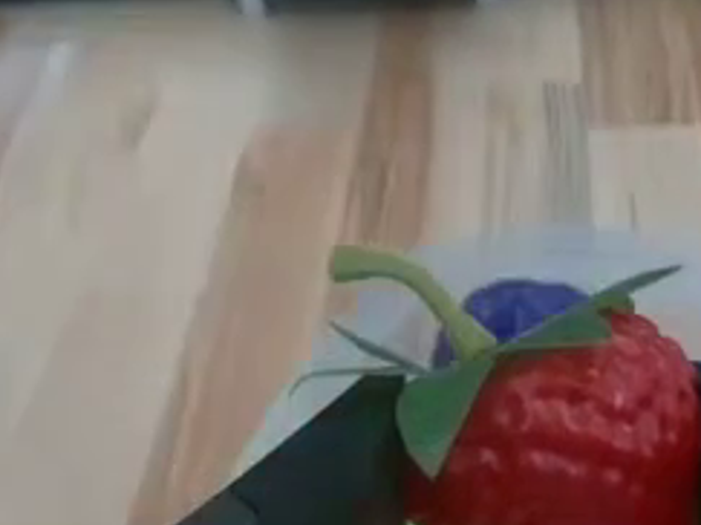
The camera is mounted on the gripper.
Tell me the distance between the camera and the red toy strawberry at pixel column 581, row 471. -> 8.6 centimeters
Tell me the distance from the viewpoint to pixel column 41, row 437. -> 28.9 centimeters
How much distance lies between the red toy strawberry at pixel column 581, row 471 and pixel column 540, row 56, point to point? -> 31.7 centimeters
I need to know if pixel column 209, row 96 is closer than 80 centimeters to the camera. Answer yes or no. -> yes
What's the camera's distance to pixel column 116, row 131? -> 38.5 centimeters
